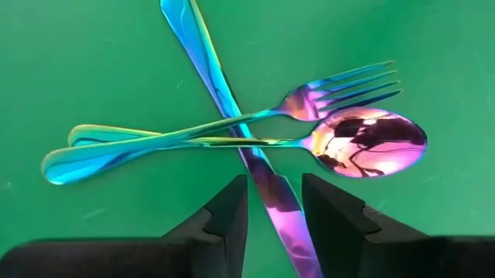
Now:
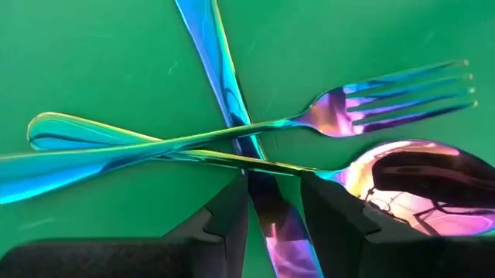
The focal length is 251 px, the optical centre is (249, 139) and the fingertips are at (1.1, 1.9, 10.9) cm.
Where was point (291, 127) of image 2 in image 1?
[273, 115]
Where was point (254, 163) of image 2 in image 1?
[245, 142]
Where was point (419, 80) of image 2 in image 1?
[359, 77]
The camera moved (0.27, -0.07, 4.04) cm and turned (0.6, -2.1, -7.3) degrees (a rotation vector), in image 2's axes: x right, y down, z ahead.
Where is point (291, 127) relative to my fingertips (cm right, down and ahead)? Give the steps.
Same point in image 1: (273, 115)
Lens distortion: small
Corrected for the turn = (273, 115) rotated by (-0.6, 2.1, 7.3) degrees = (285, 121)
Disparity in x = 285 − 291 = -6 px, too small to triangulate
Estimated depth ≈ 10.5 cm
Right of the camera = (x − centre x) × depth / focal length = (291 − 249) × 10.5 / 251 = 1.8 cm
Down from the camera = (y − centre y) × depth / focal length = (127 − 139) × 10.5 / 251 = -0.5 cm
Offset = (right, down, depth) − fingertips = (1.8, -0.5, 10.5) − (1.1, 1.9, 10.9) = (0.7, -2.4, -0.4) cm
Between the fingers? no
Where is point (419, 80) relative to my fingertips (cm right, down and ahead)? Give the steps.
Same point in image 1: (359, 77)
Lens distortion: small
Corrected for the turn = (359, 77) rotated by (-0.6, 2.1, 7.3) degrees = (377, 94)
Disparity in x = 377 − 419 = -42 px
Pixels from centre = 377 − 249 = 128 px
Depth = (focal length × move right − pixels from centre × move ahead) / disparity = (251 × 0.27 − 128 × 4.04) / (-42) = (67.77 − 517.12) / (-42) = -449.35 / (-42) = 10.7 cm
Right of the camera ≈ 7.4 cm
Down from the camera ≈ -2.6 cm
Offset = (right, down, depth) − fingertips = (7.4, -2.6, 10.7) − (1.1, 1.9, 10.9) = (6.3, -4.5, -0.2) cm
Between the fingers? no
